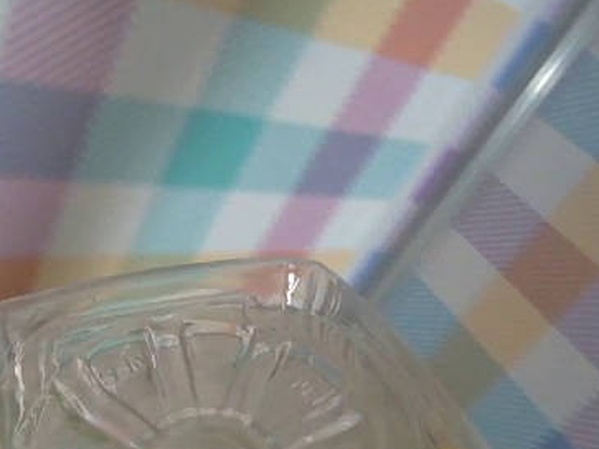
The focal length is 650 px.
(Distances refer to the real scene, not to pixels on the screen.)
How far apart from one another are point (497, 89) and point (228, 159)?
36.8cm

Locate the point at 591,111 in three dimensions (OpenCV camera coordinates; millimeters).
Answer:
(330, -129, 779)

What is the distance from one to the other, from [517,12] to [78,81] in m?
0.487

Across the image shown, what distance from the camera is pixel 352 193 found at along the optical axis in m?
0.796

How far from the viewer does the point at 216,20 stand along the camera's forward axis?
1.708 ft

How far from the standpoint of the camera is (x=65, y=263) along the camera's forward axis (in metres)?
0.604

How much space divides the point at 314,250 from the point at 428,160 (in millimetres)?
182

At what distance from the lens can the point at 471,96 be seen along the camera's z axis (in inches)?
31.19

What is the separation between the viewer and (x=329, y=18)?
587 mm

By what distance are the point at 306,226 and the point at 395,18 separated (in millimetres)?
265

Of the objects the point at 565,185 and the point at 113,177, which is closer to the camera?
the point at 113,177

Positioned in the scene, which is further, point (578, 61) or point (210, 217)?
point (578, 61)

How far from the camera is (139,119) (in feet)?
1.779

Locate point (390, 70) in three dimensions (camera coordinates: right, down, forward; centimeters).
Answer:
(9.1, -15.8, 68.1)

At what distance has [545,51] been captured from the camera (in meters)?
0.792

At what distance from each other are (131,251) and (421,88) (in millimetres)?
360

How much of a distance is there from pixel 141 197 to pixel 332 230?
29.3 cm

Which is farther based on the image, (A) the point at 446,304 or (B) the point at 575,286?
(A) the point at 446,304

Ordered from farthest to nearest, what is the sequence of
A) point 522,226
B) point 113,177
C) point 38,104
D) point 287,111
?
point 522,226 → point 287,111 → point 113,177 → point 38,104

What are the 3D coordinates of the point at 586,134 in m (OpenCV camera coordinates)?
(0.326, -0.103, 0.782)

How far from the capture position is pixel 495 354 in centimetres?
85.4

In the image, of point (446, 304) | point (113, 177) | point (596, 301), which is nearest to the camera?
point (113, 177)

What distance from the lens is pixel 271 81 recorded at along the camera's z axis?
1.966ft
